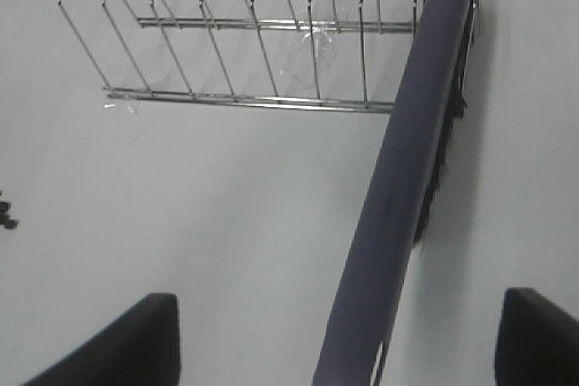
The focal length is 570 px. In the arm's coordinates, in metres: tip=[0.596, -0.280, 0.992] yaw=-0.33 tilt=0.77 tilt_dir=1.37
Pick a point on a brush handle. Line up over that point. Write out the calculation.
Brush handle: pixel (367, 294)
Where the gripper would land: (368, 377)
Error right in the image ≈ 0.001 m
Error up in the image ≈ 0.035 m
Image right, in the arm's axes = (cos(yaw), sin(yaw)) = (cos(-0.33), sin(-0.33)) = (0.946, -0.324)
Image up, in the arm's axes = (-sin(yaw), cos(yaw)) = (0.324, 0.946)
Move = error right × image right + error up × image up = 0.001 × (0.946, -0.324) + 0.035 × (0.324, 0.946) = (0.012, 0.033) m
Goal = tip + move = (0.596, -0.280) + (0.012, 0.033) = (0.608, -0.247) m
Distance to move = √(0.012² + 0.033²) = 0.035 m
Lined up before moving (within 0.02 m)? 0.035 ≥ 0.02, so no
